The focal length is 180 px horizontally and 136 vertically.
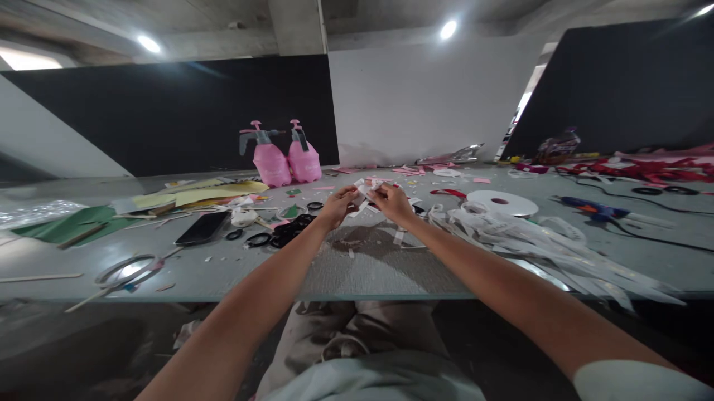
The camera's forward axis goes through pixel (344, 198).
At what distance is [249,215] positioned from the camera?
0.468 meters

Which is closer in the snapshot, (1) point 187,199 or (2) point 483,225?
(2) point 483,225

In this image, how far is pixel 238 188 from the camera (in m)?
0.730

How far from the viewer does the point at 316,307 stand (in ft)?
1.337

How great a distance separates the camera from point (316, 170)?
752 mm

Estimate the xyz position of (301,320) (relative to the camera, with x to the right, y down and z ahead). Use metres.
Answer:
(-0.094, 0.354, 0.384)

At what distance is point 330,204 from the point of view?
0.370 meters

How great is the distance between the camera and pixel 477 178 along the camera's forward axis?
27.64 inches

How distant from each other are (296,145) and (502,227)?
704 millimetres

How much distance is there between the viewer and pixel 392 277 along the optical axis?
294mm

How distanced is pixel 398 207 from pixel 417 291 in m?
0.181

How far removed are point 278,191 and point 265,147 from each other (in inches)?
8.76

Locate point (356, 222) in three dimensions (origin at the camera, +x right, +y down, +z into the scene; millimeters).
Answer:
(29, 82, 452)

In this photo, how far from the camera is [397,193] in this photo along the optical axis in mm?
352

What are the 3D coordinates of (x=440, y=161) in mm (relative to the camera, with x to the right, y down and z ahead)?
(479, -252, 885)

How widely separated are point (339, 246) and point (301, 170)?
1.563 ft

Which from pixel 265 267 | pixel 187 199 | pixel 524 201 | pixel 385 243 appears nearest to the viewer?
pixel 265 267

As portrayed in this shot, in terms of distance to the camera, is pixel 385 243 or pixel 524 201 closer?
pixel 385 243

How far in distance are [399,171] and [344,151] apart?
0.309m

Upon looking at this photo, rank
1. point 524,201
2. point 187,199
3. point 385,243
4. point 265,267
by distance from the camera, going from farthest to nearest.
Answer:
point 187,199 → point 524,201 → point 385,243 → point 265,267

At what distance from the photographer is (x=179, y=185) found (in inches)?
31.87

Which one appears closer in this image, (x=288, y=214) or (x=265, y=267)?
(x=265, y=267)

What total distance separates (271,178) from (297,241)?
19.13 inches
